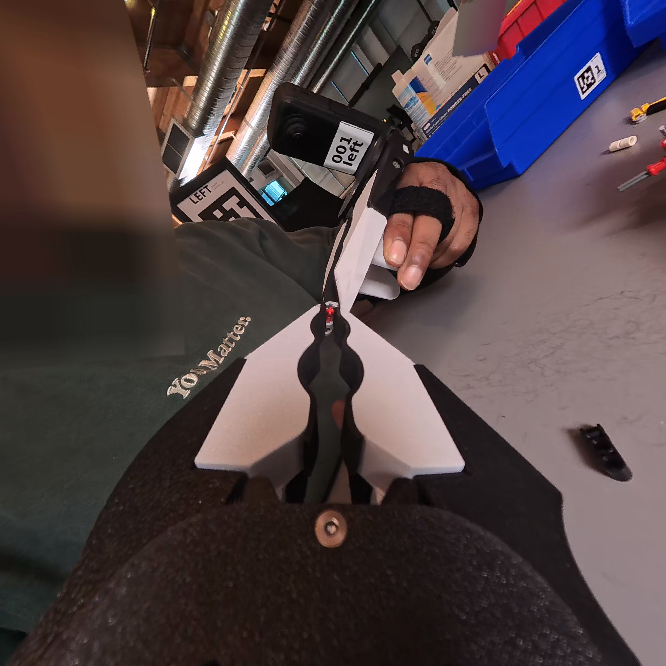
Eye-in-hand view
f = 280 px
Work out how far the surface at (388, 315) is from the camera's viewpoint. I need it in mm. 381 millimeters
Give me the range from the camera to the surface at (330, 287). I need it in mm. 184 millimeters
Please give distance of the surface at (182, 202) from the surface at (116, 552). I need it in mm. 826 millimeters
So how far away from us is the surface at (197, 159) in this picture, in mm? 3909 millimeters
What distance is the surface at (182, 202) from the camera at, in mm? 705 millimeters
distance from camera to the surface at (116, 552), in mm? 50 millimeters
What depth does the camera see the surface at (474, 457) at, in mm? 65 millimeters
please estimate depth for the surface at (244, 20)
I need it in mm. 2795 millimeters
